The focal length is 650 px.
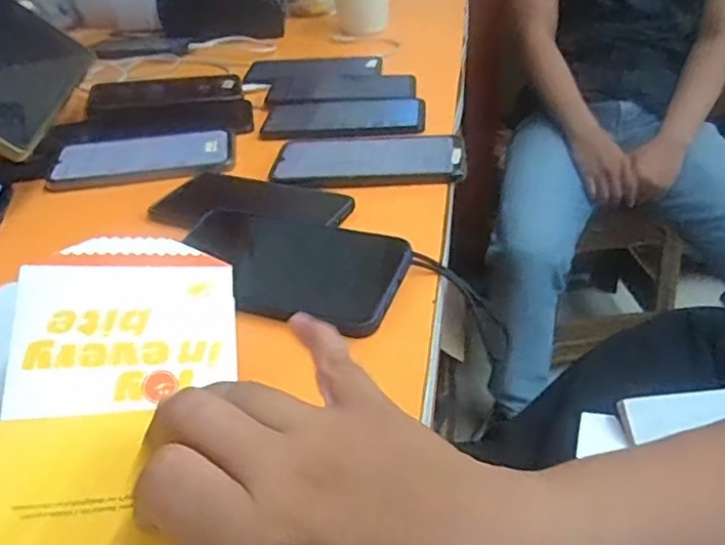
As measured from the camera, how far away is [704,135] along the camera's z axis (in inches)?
46.79

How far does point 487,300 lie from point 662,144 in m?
0.423

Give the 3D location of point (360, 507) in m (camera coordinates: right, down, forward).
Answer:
(0.000, 0.073, 0.203)

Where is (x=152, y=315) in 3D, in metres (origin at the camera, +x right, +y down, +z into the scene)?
(-0.110, 0.022, 0.340)

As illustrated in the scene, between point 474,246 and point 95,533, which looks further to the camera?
point 474,246

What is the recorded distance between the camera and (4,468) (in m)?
0.237

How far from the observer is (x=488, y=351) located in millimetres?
1231

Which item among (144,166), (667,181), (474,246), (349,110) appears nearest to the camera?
(144,166)

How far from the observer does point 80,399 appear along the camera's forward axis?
0.311 metres

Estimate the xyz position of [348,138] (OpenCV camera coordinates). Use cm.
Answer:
(-1.3, -12.8, 62.0)

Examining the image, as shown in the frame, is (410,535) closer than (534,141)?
Yes

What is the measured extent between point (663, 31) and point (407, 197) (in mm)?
930

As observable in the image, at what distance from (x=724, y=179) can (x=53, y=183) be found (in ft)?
3.493

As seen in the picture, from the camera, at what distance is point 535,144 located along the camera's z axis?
1203 mm

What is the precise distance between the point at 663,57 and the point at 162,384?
3.943 feet

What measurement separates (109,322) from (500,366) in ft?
3.264

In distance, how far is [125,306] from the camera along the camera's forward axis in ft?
1.113

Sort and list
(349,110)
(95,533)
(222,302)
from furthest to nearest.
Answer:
(349,110) → (222,302) → (95,533)

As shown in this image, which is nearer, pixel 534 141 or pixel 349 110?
pixel 349 110

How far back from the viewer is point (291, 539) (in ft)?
0.644

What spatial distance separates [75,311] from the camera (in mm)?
331

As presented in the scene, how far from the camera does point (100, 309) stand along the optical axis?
33.5cm

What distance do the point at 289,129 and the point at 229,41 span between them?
34.6 cm
